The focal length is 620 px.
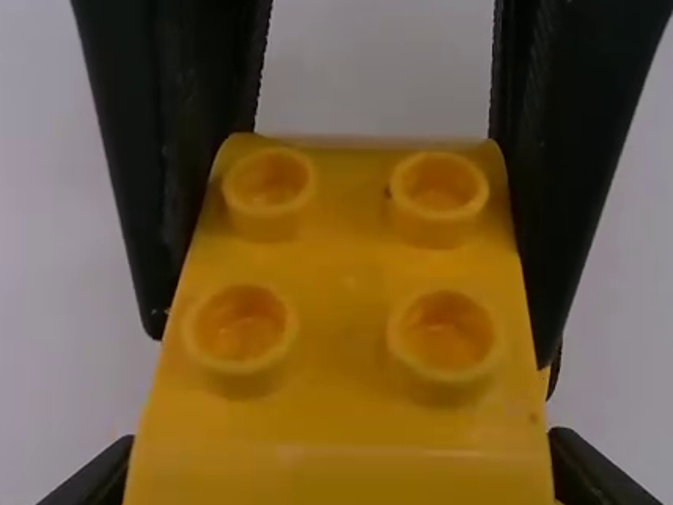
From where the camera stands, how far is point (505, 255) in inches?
2.55

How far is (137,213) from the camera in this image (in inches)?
2.66

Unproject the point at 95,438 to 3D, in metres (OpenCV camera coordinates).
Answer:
(-0.044, 0.034, 0.112)

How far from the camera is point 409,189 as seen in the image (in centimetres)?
6.8

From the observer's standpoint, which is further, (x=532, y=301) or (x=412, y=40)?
(x=412, y=40)

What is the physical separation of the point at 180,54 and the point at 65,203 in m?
0.10

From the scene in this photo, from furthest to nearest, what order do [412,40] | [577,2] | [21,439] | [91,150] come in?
1. [412,40]
2. [91,150]
3. [21,439]
4. [577,2]

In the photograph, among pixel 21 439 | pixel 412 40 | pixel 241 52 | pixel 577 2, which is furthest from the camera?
pixel 412 40

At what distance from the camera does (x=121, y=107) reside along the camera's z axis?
0.205 ft

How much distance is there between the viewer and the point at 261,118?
162mm

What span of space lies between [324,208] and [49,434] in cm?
7.7

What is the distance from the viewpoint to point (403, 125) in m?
0.16

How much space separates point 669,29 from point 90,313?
7.02 inches

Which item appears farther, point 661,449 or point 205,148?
point 661,449

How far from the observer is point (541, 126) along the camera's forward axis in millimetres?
60

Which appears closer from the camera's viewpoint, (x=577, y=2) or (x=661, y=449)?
(x=577, y=2)

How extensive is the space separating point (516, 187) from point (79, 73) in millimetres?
151

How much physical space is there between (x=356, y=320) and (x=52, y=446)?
0.256ft

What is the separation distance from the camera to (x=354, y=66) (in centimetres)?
17.4

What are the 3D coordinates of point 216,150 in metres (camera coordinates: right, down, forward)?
(-0.015, -0.013, 0.078)

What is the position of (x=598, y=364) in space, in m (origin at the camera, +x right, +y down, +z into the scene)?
(0.050, 0.021, 0.117)

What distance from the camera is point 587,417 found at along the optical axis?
0.11 m

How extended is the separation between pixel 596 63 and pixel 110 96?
0.156ft
